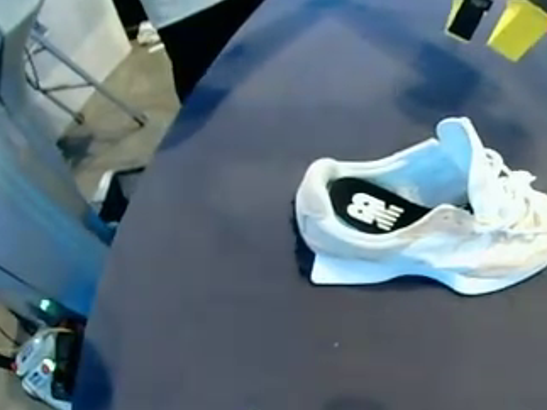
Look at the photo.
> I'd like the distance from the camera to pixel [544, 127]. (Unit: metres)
0.419
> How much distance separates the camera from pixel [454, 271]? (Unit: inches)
11.6
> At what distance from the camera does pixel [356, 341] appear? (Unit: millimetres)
312
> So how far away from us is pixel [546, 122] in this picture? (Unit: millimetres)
424
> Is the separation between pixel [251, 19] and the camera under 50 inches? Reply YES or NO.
YES
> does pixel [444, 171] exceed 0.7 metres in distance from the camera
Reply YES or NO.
NO
